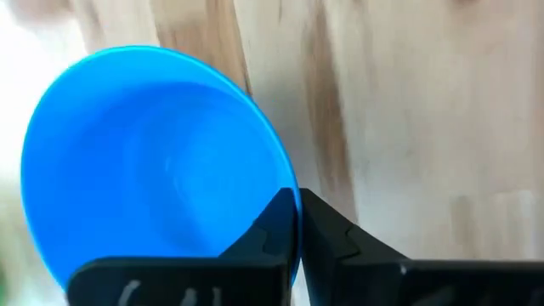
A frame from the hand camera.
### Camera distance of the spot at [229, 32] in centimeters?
14.0

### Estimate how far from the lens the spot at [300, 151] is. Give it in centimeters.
14.6

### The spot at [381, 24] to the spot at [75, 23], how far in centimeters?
16.2

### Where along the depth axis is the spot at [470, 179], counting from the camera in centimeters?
13.6

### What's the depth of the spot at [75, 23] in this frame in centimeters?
15.0

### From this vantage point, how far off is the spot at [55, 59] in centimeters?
15.6

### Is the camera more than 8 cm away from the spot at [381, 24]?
yep

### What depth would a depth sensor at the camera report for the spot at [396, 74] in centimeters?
13.2

